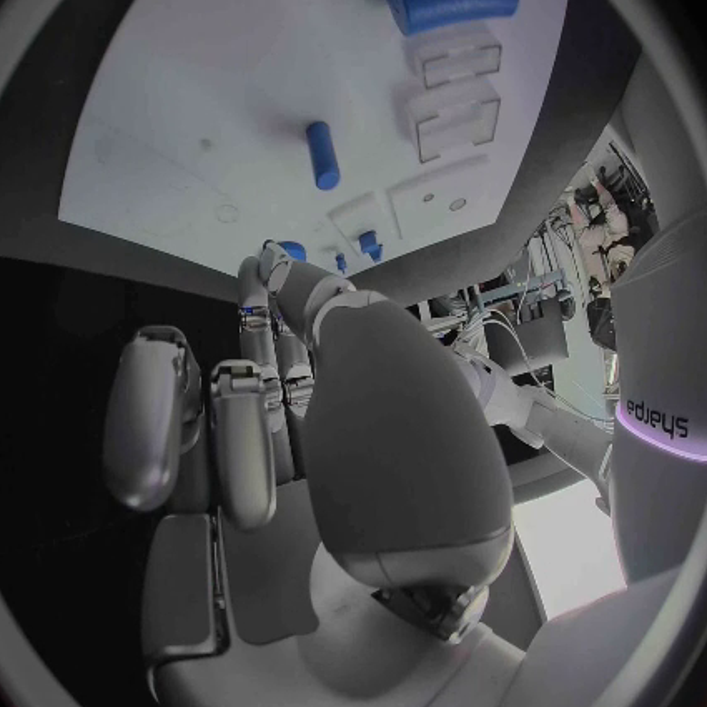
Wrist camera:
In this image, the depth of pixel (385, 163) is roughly 17 cm.
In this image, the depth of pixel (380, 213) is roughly 24 cm.
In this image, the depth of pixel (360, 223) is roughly 25 cm.
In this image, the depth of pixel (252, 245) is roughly 23 cm.
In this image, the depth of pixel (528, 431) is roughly 44 cm.
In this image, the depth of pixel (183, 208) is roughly 14 cm.
